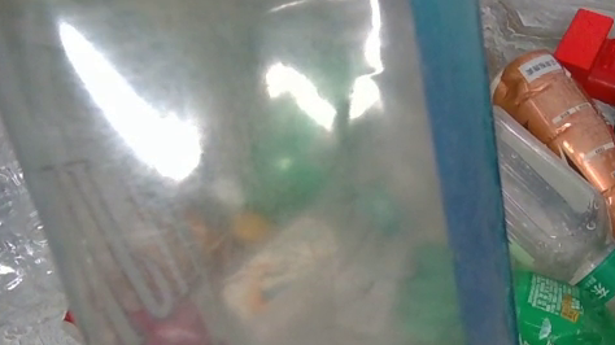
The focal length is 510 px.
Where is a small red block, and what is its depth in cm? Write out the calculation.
Pixel: (581, 42)
Edge pixels: (565, 35), (598, 52)
Apparent size = √((598 - 565)² + (52 - 35)²) = 37 px
Actual size ≈ 2.9 cm
Distance = focal length · actual size / apparent size = 510 · 2.9 / 37 = 40.0 cm
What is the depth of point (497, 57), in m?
0.43
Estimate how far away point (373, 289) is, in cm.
5.9
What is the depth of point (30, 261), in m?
0.34
